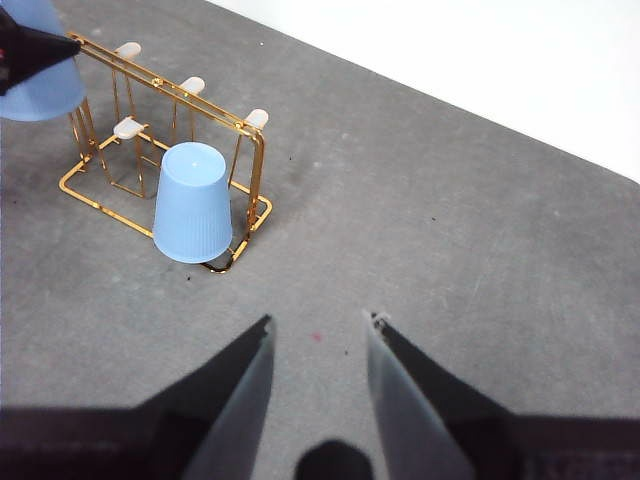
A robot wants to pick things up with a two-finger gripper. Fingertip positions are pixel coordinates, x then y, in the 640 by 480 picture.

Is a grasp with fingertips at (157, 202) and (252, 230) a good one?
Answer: No

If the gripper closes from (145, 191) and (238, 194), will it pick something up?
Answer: Yes

